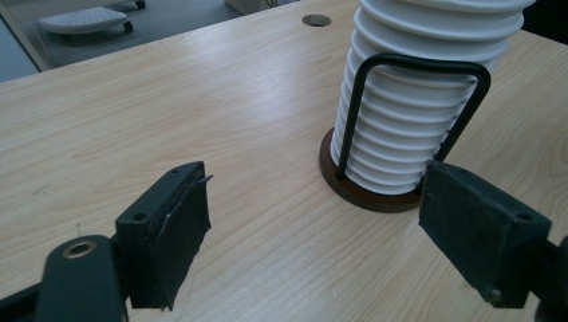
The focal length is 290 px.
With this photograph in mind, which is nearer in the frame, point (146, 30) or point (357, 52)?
point (357, 52)

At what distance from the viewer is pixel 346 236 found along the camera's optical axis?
216 millimetres

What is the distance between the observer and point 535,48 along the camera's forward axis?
1.377 ft

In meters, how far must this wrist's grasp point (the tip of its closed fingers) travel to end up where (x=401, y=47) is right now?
0.092

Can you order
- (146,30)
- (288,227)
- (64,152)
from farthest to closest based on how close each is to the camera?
(146,30) → (64,152) → (288,227)

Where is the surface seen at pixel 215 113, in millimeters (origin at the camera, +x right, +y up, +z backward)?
(-72, 50, -309)

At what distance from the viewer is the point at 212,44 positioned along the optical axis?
1.350ft

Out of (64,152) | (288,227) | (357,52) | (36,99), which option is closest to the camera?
(357,52)

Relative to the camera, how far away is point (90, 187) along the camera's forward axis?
0.242m

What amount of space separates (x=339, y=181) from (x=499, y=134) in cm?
18.9

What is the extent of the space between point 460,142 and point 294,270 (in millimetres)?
211

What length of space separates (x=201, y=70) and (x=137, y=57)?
97mm

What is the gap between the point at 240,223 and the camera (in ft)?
0.730

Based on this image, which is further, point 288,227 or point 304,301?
point 288,227

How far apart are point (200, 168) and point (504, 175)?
0.916ft

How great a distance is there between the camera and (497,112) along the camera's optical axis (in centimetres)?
31.9

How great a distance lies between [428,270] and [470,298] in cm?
2.9

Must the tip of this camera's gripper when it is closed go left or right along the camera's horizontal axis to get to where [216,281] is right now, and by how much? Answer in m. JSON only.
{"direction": "left", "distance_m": 0.055}

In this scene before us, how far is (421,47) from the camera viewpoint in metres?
0.146

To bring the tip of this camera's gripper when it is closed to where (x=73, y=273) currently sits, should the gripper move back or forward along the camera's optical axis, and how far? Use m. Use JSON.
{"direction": "back", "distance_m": 0.057}

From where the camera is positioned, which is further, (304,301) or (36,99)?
(36,99)

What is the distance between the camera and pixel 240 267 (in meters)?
0.200

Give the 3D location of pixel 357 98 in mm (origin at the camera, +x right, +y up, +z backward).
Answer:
(45, 38, -177)

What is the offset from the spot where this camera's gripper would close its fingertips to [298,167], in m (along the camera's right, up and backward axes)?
(0.003, 0.001, -0.149)

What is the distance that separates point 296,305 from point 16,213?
0.226 metres

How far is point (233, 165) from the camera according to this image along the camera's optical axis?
261 mm

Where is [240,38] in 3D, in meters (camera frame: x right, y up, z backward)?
(-0.062, 0.180, -0.425)
